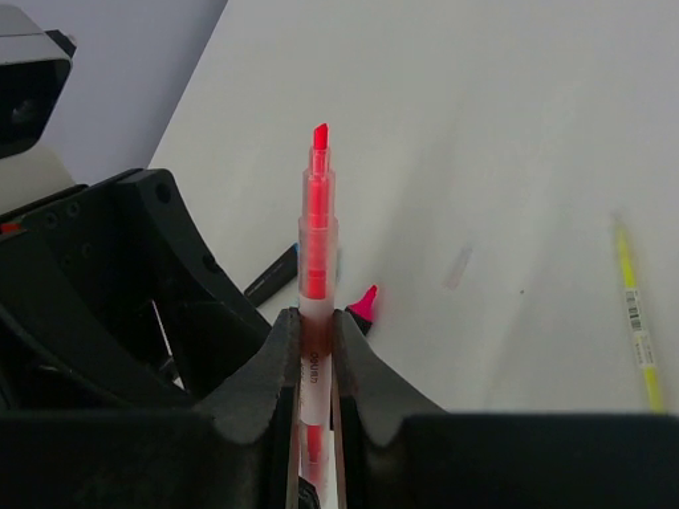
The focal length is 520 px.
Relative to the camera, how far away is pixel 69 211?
0.166 metres

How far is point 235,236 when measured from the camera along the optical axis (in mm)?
552

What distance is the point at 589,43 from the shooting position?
0.396 metres

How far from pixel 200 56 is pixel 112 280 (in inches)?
27.75

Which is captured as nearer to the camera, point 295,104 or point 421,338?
point 421,338

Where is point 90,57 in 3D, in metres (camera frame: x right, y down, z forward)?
(-0.331, -0.262, 0.677)

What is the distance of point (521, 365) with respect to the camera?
34.2 centimetres

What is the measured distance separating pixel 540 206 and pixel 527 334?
93 millimetres

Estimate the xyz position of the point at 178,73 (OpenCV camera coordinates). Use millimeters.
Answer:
(-243, -273, 775)

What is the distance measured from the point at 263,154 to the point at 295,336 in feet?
1.560

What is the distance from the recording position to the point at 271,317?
482 mm

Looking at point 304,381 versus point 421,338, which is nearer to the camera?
point 304,381

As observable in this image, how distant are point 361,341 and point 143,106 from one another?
2.397ft

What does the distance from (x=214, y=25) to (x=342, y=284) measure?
557 millimetres

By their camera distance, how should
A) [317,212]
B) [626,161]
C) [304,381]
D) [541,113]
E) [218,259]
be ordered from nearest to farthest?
[317,212] < [304,381] < [626,161] < [541,113] < [218,259]

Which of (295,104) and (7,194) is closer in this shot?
(7,194)

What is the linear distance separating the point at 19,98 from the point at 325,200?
98 millimetres

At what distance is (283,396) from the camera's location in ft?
0.286

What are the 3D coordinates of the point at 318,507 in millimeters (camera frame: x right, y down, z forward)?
(-6, 77, 158)

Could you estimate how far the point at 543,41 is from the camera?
0.420 metres

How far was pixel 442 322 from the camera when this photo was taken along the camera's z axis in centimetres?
38.4

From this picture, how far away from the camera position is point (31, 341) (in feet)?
0.441

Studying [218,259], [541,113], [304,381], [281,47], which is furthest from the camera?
[281,47]
